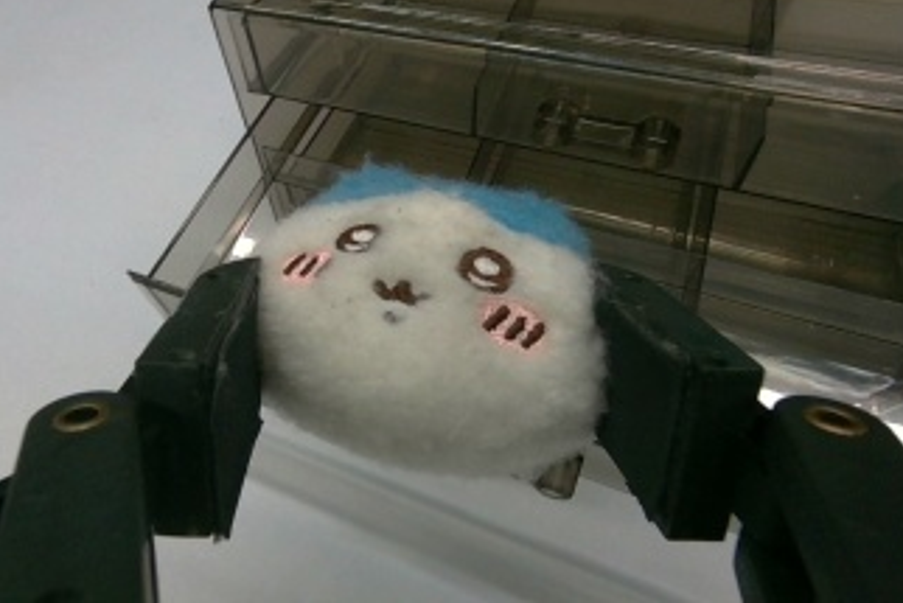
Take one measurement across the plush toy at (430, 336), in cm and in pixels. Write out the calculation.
Real size: about 4.5 cm
Opposite edges: (414, 466), (449, 184)
Size in pixels = sqrt((449 - 414)^2 + (466 - 184)^2) = 284 px
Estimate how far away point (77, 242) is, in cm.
27.0
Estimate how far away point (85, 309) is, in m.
0.25
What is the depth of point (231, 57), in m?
0.19
